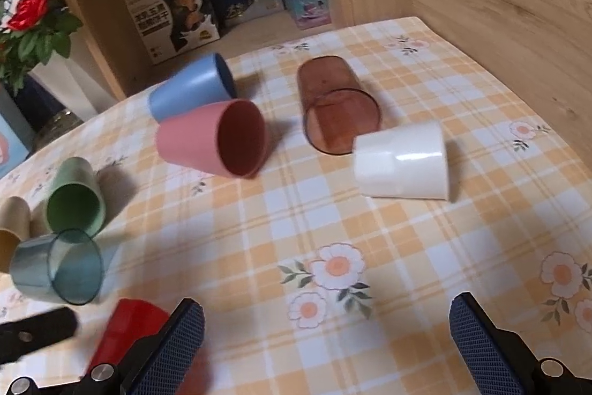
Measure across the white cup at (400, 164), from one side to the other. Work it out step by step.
True size ≈ 5.2 cm
Opposite edges: (397, 127), (403, 197)
Apparent size = √((403 − 397)² + (197 − 127)²) = 70 px
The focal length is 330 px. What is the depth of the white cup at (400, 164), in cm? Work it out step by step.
Distance = focal length × true size / apparent size = 330 × 5.2 / 70 = 24.5 cm
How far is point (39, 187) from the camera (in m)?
0.402
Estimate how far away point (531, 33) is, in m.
0.264
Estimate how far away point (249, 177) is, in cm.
31.2
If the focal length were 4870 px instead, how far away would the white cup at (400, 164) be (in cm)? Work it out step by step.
Distance = focal length × true size / apparent size = 4870 × 5.2 / 70 = 361.8 cm
